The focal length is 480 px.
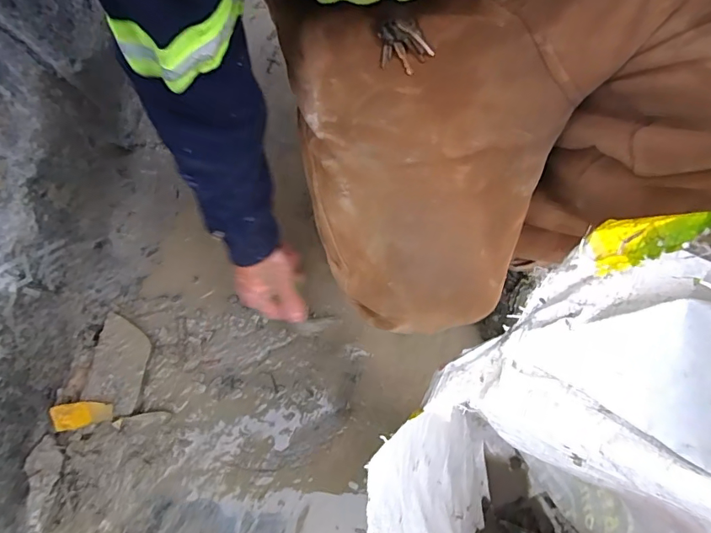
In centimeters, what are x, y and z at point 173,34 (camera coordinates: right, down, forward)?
(-11.0, -14.0, 29.7)

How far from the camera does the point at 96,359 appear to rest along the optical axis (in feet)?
1.97

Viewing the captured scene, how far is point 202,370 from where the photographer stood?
0.64 metres

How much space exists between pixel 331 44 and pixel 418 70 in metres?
0.08

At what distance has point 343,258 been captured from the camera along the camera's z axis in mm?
442

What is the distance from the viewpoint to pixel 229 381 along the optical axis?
635 mm

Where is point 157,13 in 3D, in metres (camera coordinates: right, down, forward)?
(-0.113, -0.143, 0.280)

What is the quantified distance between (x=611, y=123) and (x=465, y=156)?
10.8cm

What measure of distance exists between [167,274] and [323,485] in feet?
1.20

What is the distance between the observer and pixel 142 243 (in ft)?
2.34

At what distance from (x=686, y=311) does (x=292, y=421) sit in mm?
508

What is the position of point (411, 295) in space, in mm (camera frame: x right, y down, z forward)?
(49, 25, 408)

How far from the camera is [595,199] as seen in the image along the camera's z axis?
0.41m

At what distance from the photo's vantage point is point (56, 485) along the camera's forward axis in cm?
55.7

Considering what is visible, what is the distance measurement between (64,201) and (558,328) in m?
0.63

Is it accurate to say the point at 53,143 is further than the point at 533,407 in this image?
Yes

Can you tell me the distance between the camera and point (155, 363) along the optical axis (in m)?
0.63

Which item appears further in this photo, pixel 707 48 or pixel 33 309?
pixel 33 309

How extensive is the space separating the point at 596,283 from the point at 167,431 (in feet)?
1.81

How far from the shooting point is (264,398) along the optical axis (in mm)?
621

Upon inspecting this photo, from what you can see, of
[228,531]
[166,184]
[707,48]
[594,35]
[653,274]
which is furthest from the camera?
[166,184]

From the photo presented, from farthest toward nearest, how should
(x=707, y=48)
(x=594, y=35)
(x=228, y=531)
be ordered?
1. (x=228, y=531)
2. (x=594, y=35)
3. (x=707, y=48)
